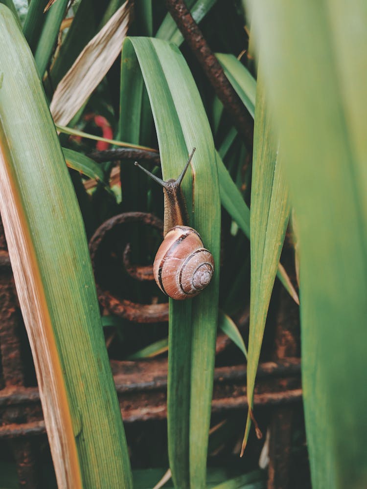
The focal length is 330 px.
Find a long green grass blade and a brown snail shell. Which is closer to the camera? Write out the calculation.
Long green grass blade: pixel (264, 233), depth ≈ 8.9 cm
Brown snail shell: pixel (182, 264), depth ≈ 11.5 cm
Depths: 8.9 < 11.5
Closer to the camera: long green grass blade
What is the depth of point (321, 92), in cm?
4.5
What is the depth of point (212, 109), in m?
0.140
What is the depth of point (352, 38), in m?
0.045
